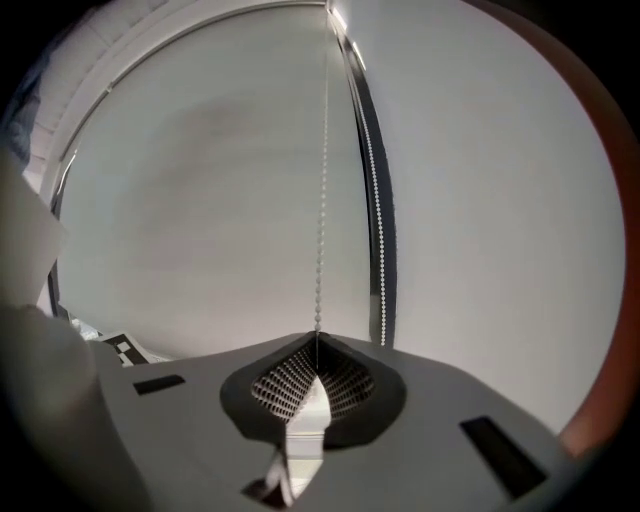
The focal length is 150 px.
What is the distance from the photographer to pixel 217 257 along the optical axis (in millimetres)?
244

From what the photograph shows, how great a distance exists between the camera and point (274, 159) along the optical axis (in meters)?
0.244

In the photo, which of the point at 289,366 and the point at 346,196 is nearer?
the point at 289,366

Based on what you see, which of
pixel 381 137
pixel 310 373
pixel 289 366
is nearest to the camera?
pixel 289 366

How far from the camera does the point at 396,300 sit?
228 mm

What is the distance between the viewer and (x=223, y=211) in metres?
0.242

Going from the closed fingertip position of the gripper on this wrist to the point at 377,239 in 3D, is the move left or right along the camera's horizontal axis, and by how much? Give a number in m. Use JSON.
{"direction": "right", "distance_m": 0.100}

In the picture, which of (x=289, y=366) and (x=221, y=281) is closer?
(x=289, y=366)

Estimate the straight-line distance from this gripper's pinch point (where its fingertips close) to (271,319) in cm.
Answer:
17.5

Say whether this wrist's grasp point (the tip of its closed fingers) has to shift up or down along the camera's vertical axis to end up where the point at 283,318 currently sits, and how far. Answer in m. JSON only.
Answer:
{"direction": "down", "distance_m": 0.056}

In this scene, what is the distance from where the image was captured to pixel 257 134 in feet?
0.782

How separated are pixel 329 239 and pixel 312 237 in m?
0.029

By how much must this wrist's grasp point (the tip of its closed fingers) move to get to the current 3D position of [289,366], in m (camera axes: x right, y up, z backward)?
(-0.009, -0.006, 0.036)

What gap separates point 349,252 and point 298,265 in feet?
0.297

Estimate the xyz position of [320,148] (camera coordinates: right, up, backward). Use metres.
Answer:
(0.001, 0.204, -0.248)

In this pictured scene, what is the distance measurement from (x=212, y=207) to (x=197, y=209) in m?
0.036

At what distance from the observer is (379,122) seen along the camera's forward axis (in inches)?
8.70

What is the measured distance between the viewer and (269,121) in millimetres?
238

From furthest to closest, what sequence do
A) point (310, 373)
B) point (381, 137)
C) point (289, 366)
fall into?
point (381, 137) > point (310, 373) > point (289, 366)

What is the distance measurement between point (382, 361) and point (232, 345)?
0.963 ft

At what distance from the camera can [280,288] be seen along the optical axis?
9.98 inches

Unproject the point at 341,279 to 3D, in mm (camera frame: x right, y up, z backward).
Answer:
(38, -40, -261)

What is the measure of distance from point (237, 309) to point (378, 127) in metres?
0.430

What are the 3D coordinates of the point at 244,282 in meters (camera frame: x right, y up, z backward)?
(-0.134, -0.046, -0.250)

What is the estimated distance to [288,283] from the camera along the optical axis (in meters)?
0.255

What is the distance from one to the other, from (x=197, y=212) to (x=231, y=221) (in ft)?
0.263

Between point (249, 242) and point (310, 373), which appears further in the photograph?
point (249, 242)
